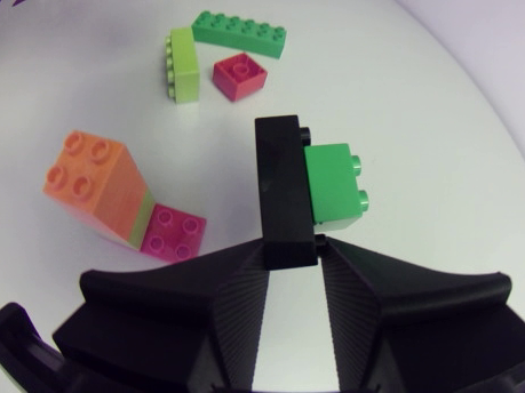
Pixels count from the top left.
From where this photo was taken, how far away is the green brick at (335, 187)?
That's 4.6 in.
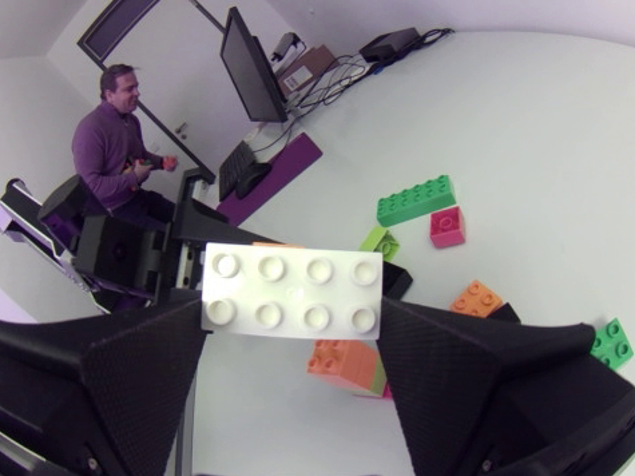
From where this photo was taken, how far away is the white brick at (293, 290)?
That's 4.4 in.
